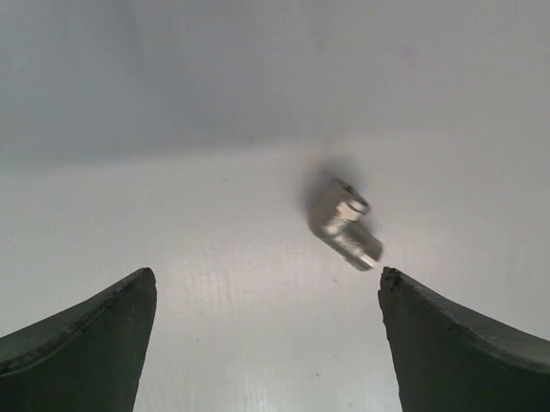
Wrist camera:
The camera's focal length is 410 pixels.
Tell me the along-axis distance from the gripper's tips to the small grey elbow fitting.
About 6.4 cm.
does the gripper's pointing line pass within 3 cm of the small grey elbow fitting
Return a boolean.
False
